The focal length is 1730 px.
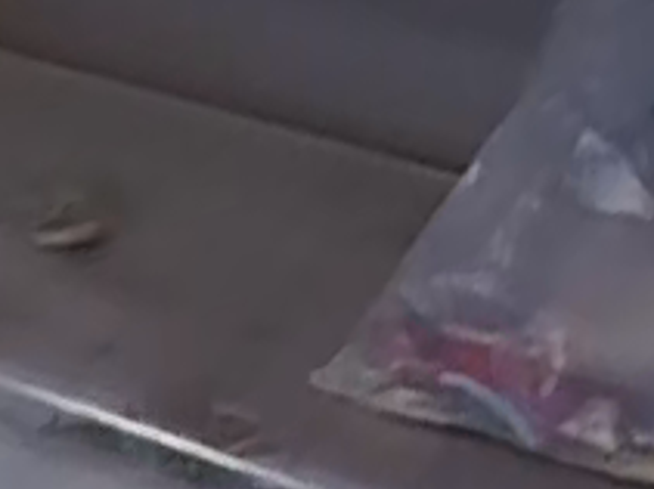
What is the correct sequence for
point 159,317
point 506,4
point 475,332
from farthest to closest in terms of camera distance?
point 506,4
point 159,317
point 475,332

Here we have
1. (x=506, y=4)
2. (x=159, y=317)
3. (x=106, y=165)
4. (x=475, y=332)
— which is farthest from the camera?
(x=506, y=4)

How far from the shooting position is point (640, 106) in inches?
32.36

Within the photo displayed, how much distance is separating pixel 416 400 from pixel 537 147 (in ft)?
0.429

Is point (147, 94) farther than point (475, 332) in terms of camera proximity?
Yes

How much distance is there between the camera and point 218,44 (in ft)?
3.481

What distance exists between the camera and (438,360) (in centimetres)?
78.7

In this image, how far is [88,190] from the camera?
95.8 centimetres

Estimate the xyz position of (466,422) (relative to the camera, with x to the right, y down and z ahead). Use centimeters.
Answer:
(6.2, 8.0, 78.6)

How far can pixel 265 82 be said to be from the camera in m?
1.063

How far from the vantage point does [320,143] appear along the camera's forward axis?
3.447ft

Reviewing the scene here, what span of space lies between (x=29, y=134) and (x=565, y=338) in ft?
1.187

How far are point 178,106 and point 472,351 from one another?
1.145 feet

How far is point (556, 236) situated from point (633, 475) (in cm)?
11.2

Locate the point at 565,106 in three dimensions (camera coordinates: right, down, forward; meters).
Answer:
(0.112, -0.065, 0.823)

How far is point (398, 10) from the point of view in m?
1.057

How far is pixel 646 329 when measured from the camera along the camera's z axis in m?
0.802

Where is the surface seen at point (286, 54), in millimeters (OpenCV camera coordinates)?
(-24, -115, 1047)

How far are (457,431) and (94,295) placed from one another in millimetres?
217

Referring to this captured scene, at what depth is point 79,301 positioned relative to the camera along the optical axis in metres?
0.885

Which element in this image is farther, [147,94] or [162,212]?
[147,94]

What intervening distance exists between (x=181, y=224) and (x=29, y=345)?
0.424ft

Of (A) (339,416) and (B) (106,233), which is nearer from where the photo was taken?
(A) (339,416)
